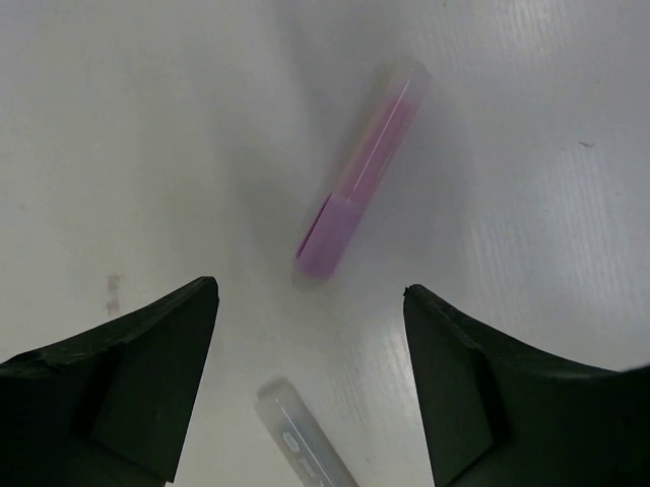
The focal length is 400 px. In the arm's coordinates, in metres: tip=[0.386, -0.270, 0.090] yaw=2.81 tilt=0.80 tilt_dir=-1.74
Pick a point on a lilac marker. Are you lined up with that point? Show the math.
Lilac marker: pixel (328, 237)
Spot straight below the gripper: (333, 267)
Offset right in the picture ≈ -0.001 m
Offset up in the picture ≈ 0.016 m
Picture right, in the arm's axes = (cos(yaw), sin(yaw)) = (cos(2.81), sin(2.81)) = (-0.946, 0.326)
Picture up, in the arm's axes = (-sin(yaw), cos(yaw)) = (-0.326, -0.946)
Move = offset right * picture right + offset up * picture up = -0.001 * (-0.946, 0.326) + 0.016 * (-0.326, -0.946) = (-0.004, -0.015) m
New position = tip + move = (0.386, -0.270) + (-0.004, -0.015) = (0.382, -0.285) m
Distance to move = sqrt((-0.004)^2 + (-0.015)^2) = 0.016 m
Lined up (within 0.02 m)? 0.016 < 0.02, so yes
